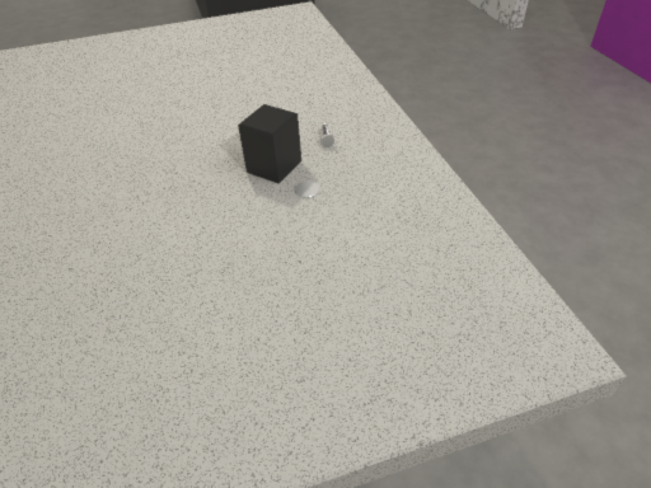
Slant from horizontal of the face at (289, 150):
90°
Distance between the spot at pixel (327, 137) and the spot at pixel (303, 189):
3.0in
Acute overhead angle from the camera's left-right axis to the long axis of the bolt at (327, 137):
84°
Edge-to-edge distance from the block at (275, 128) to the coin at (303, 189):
0.6in
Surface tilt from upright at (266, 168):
0°
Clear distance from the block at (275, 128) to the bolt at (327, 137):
1.2in
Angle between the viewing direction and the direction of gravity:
45°
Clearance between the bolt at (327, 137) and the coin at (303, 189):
2.3in
